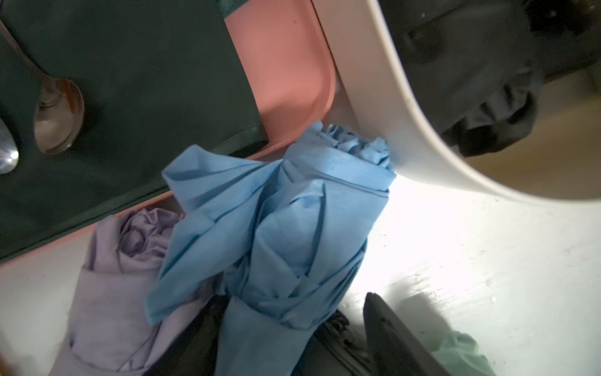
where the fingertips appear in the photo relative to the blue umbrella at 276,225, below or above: below
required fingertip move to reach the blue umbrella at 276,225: left: 0.3 in, up: 1.6 in, back: 0.0 in
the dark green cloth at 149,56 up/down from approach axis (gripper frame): up: 3.7 in
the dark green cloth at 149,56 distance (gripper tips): 6.2 in
